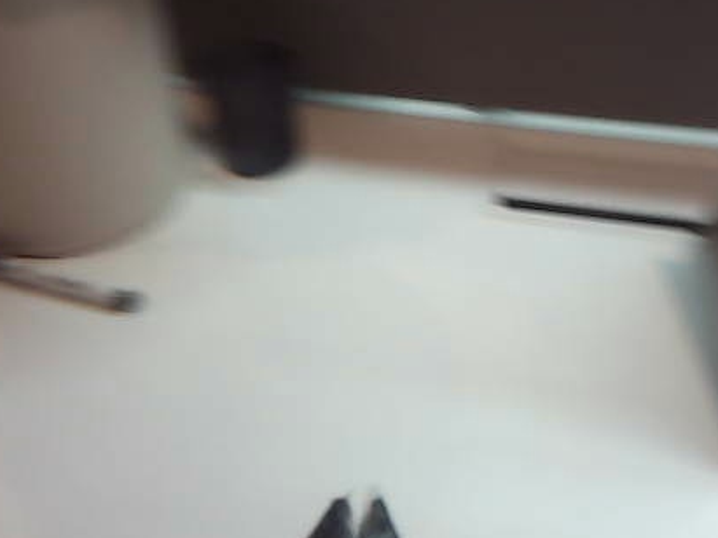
Input: Tell me the distance from the camera to the spot at pixel (547,102). [inches] A rough figure will do. Tell me briefly.
Output: Close to 28 in.
Input: dist the spot at pixel (547,266) to the spot at pixel (2,261) in inches? A rough figure will do. Tell me briefly.
Output: 16 in
Input: The spot at pixel (2,261) — depth in inches? A rough figure will do. Tell me briefly.
Output: About 24 in.
Input: In this image, is the spot at pixel (547,266) over 10 in away from the camera? Yes or no?
Output: yes
